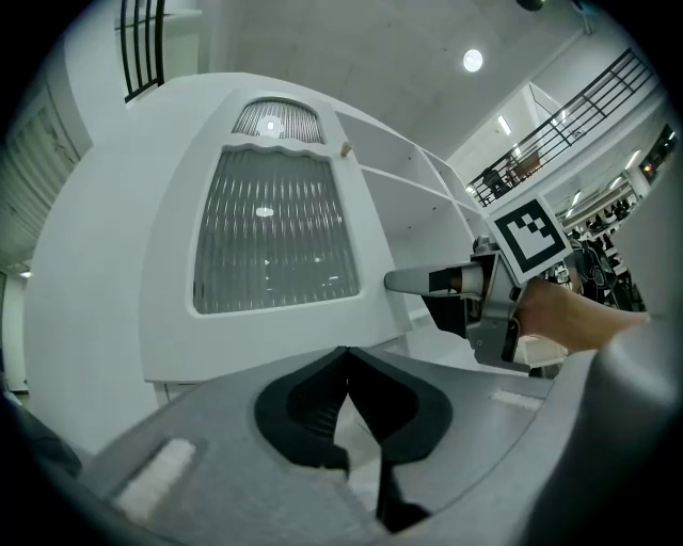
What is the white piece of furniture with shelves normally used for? It is normally used for storing or displaying things.
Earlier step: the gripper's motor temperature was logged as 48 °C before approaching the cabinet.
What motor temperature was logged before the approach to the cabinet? The logged motor temperature was 48 °C.
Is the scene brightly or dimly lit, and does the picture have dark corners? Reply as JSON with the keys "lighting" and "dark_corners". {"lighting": "bright", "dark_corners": true}
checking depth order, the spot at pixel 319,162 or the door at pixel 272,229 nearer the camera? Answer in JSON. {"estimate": "door at pixel 272,229"}
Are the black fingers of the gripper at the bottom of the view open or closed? The gripper is closed, with the tips of its black fingers meeting.
